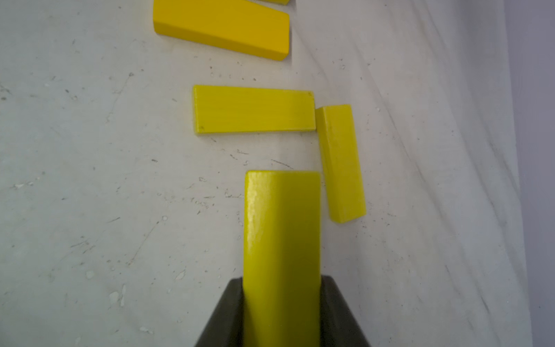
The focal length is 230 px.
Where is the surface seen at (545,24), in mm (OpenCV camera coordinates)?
(369, -191, 307)

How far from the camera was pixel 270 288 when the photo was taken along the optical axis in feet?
0.283

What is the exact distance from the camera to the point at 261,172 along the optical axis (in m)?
0.089

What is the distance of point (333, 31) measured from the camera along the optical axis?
0.213 m

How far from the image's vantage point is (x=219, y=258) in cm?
16.7

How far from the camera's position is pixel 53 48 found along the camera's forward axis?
0.127 m

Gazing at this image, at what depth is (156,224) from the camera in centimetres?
15.0

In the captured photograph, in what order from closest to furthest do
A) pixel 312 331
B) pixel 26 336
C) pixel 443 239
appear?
pixel 312 331 < pixel 26 336 < pixel 443 239

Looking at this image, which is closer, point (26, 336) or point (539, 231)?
point (26, 336)

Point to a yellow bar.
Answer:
[281,228]

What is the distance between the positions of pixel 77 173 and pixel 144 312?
86 mm

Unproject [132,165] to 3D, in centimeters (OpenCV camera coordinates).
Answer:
(-8.9, -0.5, 14.4)

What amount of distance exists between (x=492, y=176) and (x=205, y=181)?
387 millimetres

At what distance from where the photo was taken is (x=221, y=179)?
0.547ft

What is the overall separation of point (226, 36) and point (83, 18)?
8.2 centimetres

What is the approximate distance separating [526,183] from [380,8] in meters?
0.334

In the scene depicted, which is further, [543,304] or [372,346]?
[543,304]

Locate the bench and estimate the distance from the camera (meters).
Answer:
(57, 171), 0.129 meters

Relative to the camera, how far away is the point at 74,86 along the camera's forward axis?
0.431 feet
